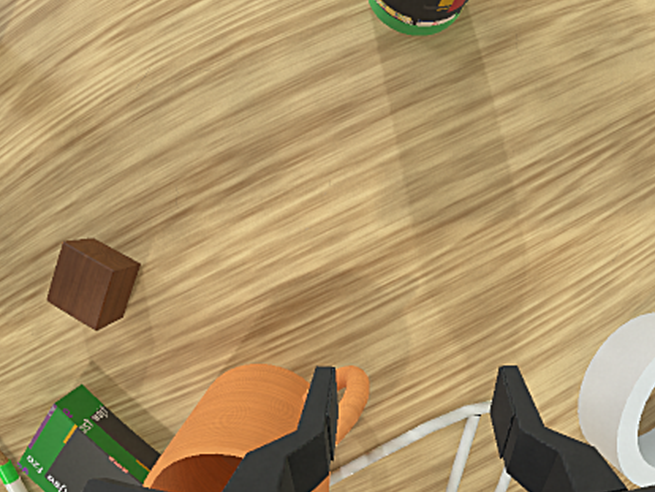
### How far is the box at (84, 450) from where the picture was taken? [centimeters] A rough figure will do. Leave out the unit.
22

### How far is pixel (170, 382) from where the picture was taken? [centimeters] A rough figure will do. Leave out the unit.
25

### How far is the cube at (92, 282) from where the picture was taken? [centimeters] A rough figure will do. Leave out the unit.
22

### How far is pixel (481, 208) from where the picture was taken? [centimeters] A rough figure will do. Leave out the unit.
24

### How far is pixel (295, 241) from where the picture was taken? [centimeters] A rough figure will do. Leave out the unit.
25

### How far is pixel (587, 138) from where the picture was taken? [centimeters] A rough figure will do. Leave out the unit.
24

